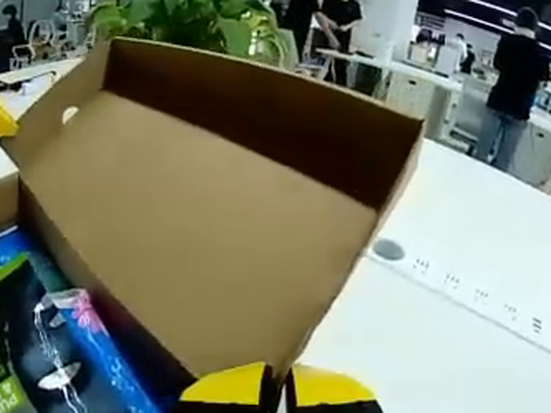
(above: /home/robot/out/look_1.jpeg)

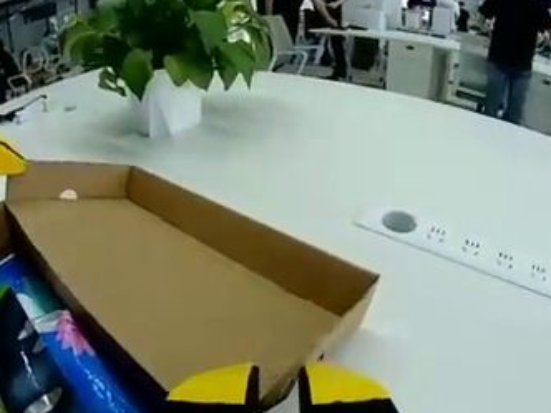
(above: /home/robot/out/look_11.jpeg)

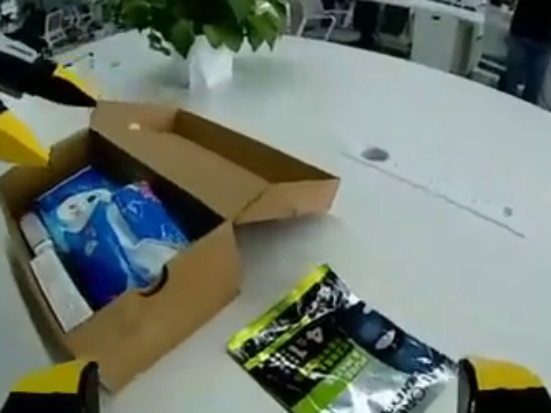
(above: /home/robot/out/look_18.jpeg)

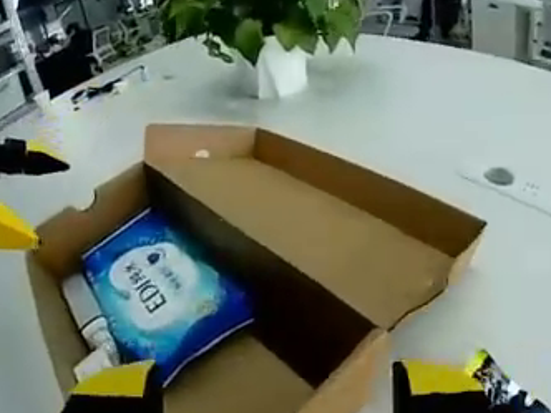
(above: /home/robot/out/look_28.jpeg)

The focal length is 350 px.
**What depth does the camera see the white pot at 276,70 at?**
Roughly 62.6 centimeters from the viewpoint.

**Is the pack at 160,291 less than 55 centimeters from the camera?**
yes

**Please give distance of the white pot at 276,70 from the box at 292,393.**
It's about 56.3 centimeters.

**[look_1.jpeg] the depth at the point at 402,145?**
Roughly 17.8 centimeters from the viewpoint.

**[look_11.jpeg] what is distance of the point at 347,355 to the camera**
Estimated at 23.5 centimeters.

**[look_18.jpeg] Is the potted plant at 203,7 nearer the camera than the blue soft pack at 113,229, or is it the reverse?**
Should be the blue soft pack.

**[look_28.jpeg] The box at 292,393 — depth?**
21.7 centimeters.

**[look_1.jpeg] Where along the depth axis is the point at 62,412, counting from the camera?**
I'd estimate 11.8 centimeters.

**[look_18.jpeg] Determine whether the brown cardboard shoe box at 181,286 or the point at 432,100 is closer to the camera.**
The brown cardboard shoe box at 181,286, it seems.

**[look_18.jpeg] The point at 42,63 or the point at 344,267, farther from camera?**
The point at 344,267 is further away.

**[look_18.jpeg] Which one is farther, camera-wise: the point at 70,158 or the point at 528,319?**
The point at 70,158, by depth.

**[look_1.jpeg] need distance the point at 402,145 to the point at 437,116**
Estimated: 312.9 centimeters.

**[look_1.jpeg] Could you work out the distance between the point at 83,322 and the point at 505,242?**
Around 55.3 centimeters, point to point.

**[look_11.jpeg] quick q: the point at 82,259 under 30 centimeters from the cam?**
yes

